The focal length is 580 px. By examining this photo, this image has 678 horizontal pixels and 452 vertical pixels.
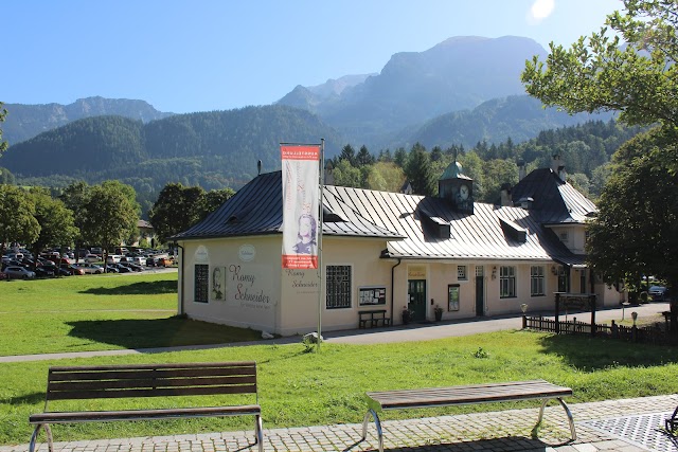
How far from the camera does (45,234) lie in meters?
57.6

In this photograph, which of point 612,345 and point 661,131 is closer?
point 661,131

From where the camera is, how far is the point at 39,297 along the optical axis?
119 ft

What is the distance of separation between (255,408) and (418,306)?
20.1 m

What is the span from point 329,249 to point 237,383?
49.9 ft

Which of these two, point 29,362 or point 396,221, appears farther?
point 396,221

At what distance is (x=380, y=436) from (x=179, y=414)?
229cm

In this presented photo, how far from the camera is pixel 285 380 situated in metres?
11.5

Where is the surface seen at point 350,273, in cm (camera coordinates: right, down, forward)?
(45, 191, 2331)

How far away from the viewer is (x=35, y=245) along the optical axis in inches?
2255

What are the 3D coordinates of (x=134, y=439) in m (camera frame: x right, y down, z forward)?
(-2.49, 2.60, 7.06)

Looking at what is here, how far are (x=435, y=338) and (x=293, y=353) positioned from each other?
21.3 feet

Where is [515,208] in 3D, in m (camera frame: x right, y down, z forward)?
(11.47, -1.17, 37.75)

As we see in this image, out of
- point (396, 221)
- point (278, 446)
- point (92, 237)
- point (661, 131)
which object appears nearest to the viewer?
point (278, 446)

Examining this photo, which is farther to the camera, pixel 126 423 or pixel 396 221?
pixel 396 221

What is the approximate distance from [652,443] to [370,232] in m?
16.9

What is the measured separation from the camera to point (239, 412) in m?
6.76

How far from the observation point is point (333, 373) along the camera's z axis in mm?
12273

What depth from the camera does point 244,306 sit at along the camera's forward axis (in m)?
23.1

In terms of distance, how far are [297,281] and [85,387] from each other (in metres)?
14.5

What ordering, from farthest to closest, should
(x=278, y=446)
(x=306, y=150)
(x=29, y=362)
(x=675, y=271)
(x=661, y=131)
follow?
(x=675, y=271)
(x=306, y=150)
(x=29, y=362)
(x=661, y=131)
(x=278, y=446)

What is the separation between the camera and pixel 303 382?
11195 mm

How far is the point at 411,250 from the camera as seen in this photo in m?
25.9
